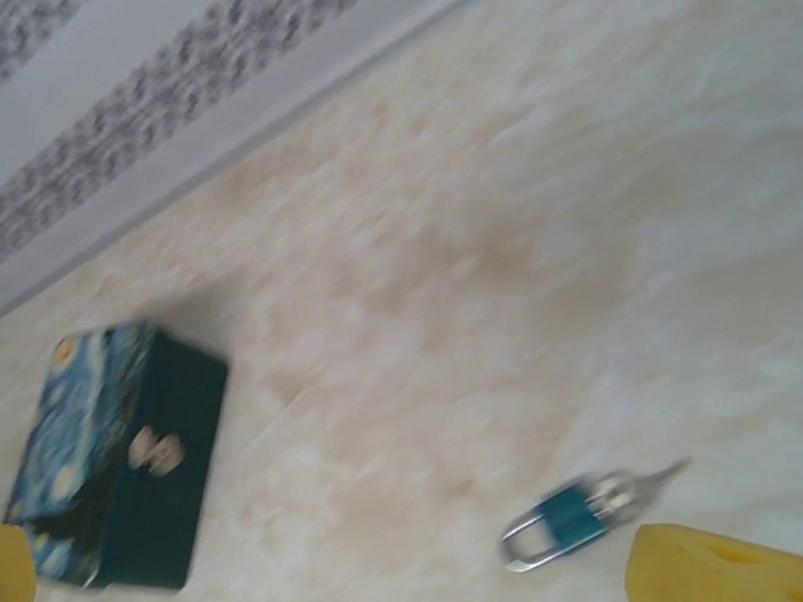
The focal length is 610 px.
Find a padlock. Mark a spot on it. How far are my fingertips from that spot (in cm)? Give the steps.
Where the fingertips would meet: at (331, 555), depth: about 9.3 cm
Padlock: at (571, 519), depth: about 26.7 cm
Forward = object depth - fingertip depth = 26.7 - 9.3 = 17.4 cm
Right of the fingertips: about 10.8 cm
Down from the fingertips: about 5.0 cm
Total distance = sqrt(forward^2 + right^2 + down^2) = sqrt(17.4^2 + 10.8^2 + 5.0^2) = 21.1 cm
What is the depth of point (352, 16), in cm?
49.4
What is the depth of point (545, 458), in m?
0.293
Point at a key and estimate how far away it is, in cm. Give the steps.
Pixel: (650, 482)
Edge pixels: (502, 554), (674, 462)
Size in pixels = sqrt((674 - 502)^2 + (554 - 462)^2) = 195 px
Physical size: about 8.8 cm
Distance = focal length * physical size / size in pixels = 610 * 8.8 / 195 = 27.5 cm
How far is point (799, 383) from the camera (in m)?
0.243
